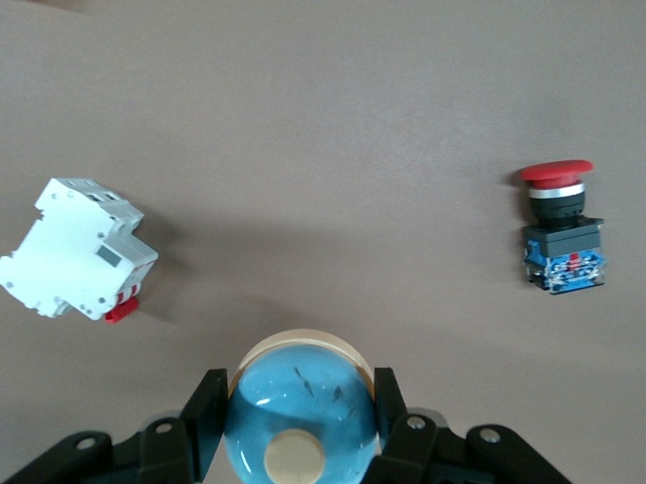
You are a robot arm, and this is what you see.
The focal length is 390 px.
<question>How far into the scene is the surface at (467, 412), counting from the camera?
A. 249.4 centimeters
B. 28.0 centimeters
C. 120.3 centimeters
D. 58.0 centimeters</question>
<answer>B</answer>
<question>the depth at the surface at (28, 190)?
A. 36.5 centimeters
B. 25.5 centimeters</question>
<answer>B</answer>
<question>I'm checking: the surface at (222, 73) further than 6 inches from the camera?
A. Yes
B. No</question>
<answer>A</answer>
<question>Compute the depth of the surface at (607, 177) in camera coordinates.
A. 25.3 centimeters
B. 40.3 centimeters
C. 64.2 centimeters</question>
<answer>A</answer>
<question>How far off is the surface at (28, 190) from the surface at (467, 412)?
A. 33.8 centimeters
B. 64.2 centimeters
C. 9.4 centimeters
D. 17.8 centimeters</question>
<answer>A</answer>
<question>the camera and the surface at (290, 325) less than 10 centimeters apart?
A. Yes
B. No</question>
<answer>B</answer>
